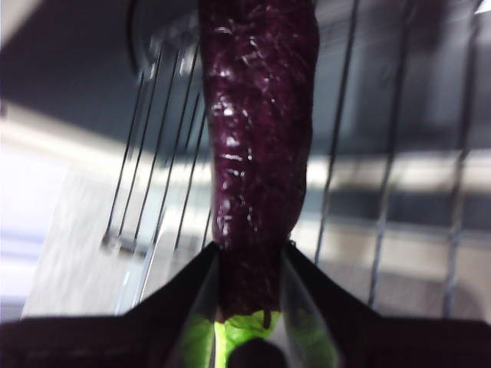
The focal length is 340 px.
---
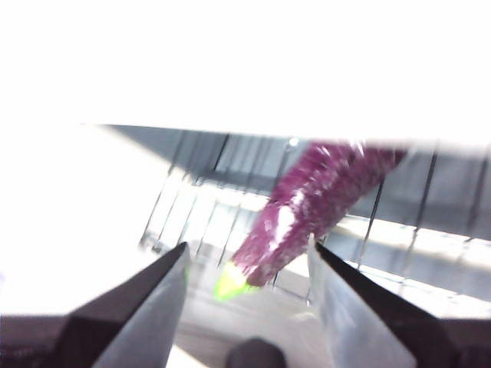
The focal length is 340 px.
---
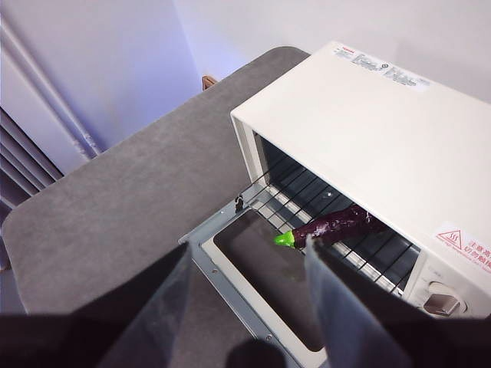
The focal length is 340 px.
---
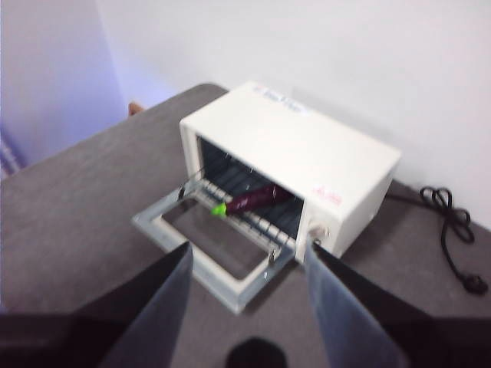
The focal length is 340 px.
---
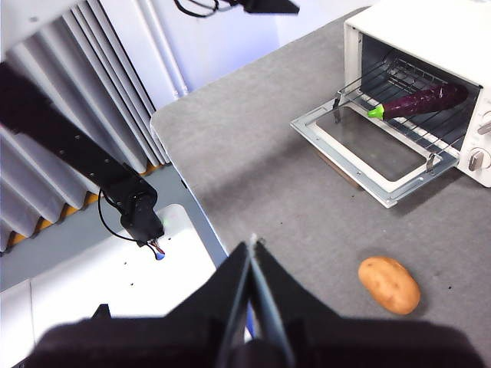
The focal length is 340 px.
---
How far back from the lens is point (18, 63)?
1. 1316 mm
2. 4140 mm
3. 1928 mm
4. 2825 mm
1
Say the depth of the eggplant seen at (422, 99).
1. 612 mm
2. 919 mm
1
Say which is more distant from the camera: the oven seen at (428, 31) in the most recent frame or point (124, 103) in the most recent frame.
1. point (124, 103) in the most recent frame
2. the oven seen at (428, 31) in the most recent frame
1
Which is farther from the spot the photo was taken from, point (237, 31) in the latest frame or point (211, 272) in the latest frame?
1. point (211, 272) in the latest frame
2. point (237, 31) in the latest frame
2
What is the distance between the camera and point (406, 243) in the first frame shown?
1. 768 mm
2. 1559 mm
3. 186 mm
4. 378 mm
3
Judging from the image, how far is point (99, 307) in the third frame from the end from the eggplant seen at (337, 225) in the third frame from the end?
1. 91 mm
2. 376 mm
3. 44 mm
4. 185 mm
2
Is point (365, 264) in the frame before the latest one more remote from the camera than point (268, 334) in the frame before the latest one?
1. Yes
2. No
1
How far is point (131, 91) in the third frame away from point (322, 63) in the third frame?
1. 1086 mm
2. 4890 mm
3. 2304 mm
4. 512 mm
1
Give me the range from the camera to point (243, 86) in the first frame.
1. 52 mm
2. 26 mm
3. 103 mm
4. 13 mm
3
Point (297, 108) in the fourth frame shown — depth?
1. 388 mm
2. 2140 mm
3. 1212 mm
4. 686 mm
4
